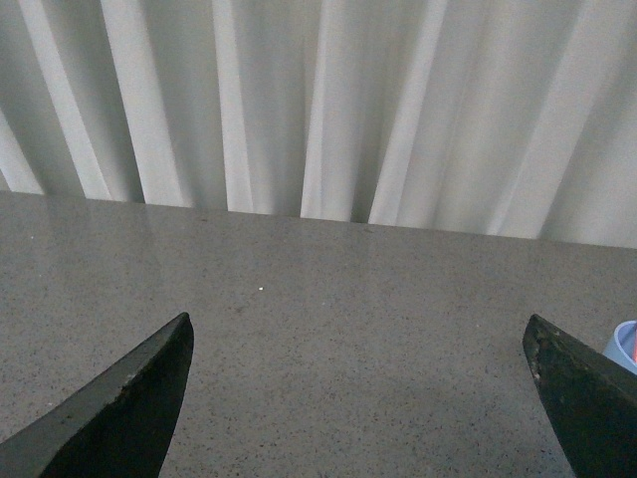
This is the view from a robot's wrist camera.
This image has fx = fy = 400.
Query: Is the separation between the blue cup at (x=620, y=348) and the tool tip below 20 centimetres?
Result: Nope
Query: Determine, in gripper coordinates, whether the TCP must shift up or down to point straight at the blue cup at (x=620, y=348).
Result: Down
